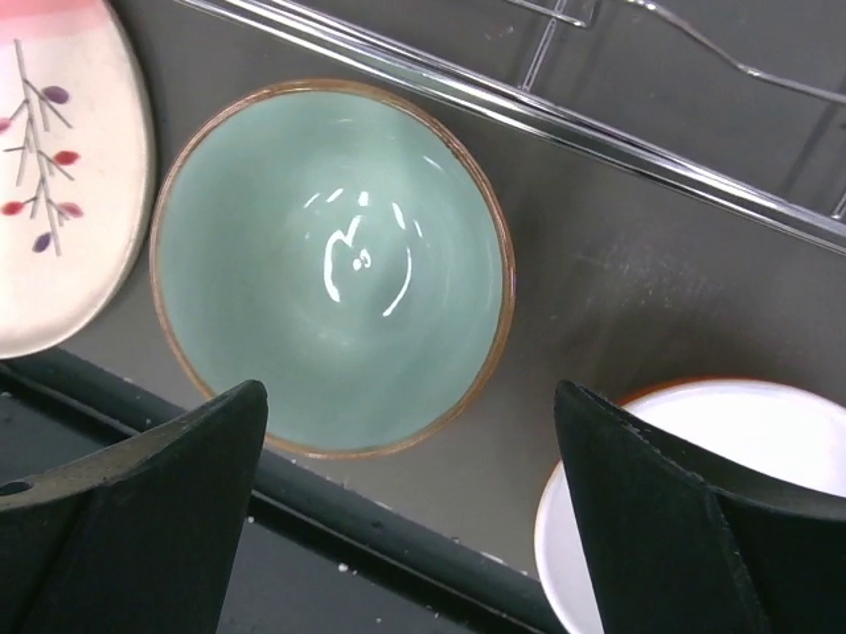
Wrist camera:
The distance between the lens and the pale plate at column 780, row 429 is 7.5 in.
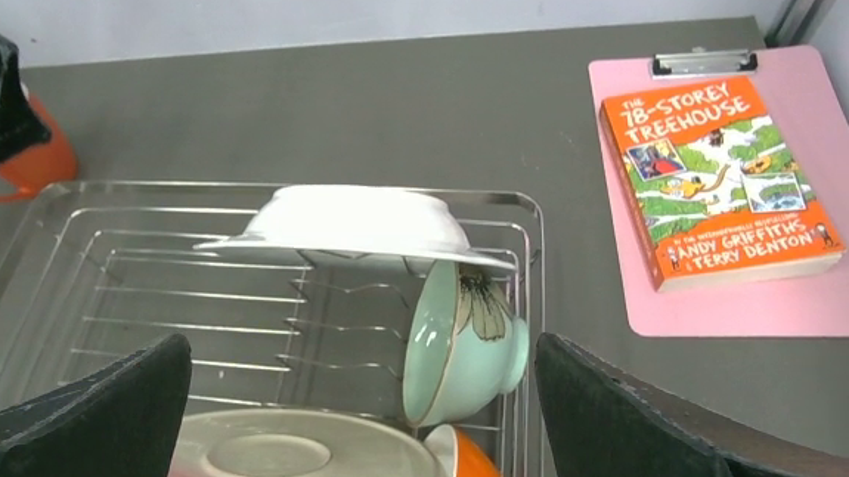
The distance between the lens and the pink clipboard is 17.7 in.
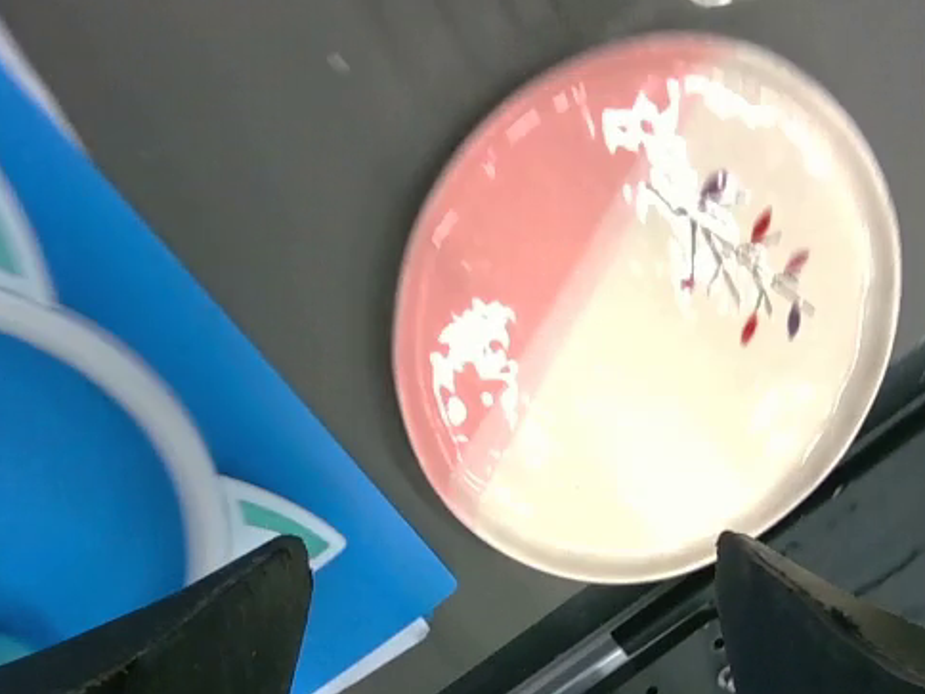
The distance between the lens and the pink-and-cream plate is 11.3 in.
